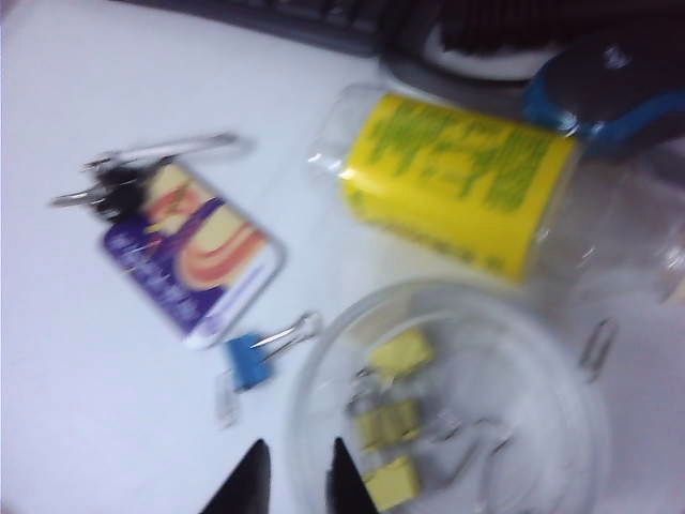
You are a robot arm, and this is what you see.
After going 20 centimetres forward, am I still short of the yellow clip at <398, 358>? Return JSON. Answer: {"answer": false}
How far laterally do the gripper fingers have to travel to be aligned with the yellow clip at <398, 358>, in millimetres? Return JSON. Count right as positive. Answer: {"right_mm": 30}
